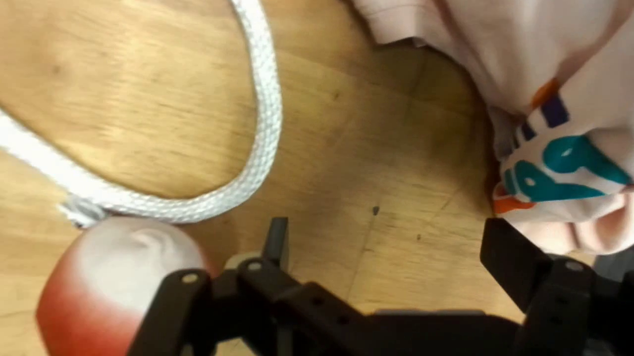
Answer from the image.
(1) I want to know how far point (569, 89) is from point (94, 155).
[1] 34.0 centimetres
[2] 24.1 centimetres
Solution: [2] 24.1 centimetres
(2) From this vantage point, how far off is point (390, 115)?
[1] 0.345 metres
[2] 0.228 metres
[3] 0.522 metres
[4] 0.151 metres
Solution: [2] 0.228 metres
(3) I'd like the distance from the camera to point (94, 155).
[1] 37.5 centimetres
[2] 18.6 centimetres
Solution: [2] 18.6 centimetres
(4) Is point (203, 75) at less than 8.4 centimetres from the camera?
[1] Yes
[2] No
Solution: [2] No
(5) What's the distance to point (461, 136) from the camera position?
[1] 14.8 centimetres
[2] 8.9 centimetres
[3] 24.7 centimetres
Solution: [3] 24.7 centimetres
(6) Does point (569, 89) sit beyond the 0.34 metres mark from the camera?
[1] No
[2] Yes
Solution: [1] No
